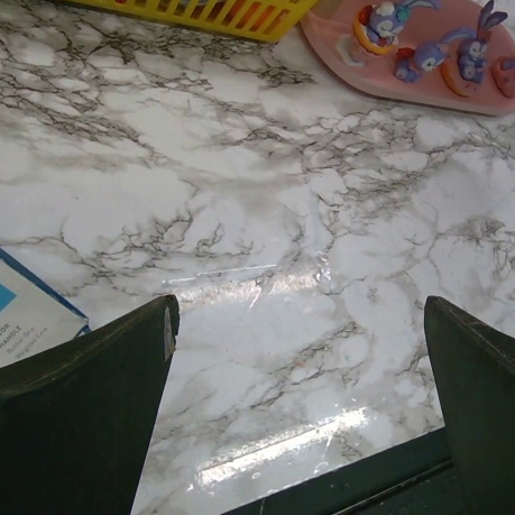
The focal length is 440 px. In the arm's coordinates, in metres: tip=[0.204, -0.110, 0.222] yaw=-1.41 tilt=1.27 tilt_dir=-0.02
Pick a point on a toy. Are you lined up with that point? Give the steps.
Toy: at (416, 61)
Where the gripper would land if it went straight down: (165, 362)
Gap right in the picture: about 0.214 m
Gap up in the picture: about 0.323 m
Picture right, in the arm's axes = (cos(yaw), sin(yaw)) = (cos(-1.41), sin(-1.41)) = (0.160, -0.987)
Picture up, in the arm's axes = (-sin(yaw), cos(yaw)) = (0.987, 0.160)
Move = gap right * picture right + gap up * picture up = 0.214 * (0.160, -0.987) + 0.323 * (0.987, 0.160) = (0.353, -0.160) m
Target = tip + move = (0.204, -0.110) + (0.353, -0.160) = (0.557, -0.270) m
Length of the move = sqrt(0.353^2 + (-0.160)^2) = 0.388 m
Lined up (within 0.02 m)? 0.388 >= 0.02, so no
